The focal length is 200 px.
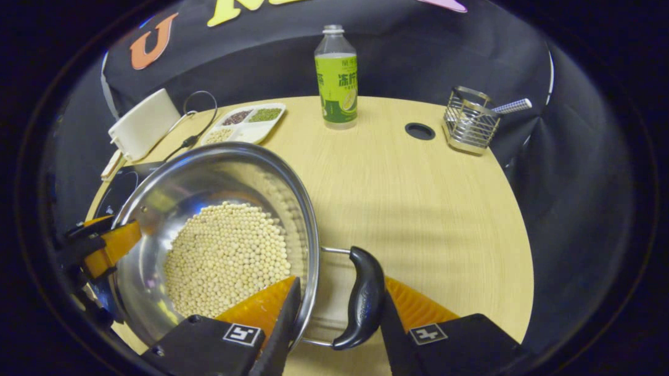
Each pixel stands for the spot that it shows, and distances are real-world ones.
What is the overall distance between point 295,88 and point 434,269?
0.592 m

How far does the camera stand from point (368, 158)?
287 mm

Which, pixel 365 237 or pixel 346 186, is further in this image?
pixel 346 186

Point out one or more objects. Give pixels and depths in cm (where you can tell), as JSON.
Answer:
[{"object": "steel pot", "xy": [215, 187], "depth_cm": 22.1}, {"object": "black induction cooktop", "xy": [117, 193]}]

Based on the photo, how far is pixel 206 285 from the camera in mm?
161

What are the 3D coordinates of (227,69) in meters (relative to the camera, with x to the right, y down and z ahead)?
(-0.324, -0.425, 0.435)

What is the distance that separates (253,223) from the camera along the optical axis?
21.1 cm

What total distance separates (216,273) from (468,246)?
0.296 metres

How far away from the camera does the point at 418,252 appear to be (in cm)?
18.7

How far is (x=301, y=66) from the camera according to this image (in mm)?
449

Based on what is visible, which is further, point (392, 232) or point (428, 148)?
point (428, 148)

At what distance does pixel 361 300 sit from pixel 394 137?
11.65 inches

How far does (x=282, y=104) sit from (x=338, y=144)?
203 millimetres

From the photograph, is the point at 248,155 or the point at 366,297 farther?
the point at 248,155

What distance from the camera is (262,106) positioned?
1.339 feet

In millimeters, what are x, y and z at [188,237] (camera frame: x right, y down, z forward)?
(-194, 68, 200)

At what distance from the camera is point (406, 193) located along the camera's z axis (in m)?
0.241

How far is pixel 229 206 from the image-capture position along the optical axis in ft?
0.738
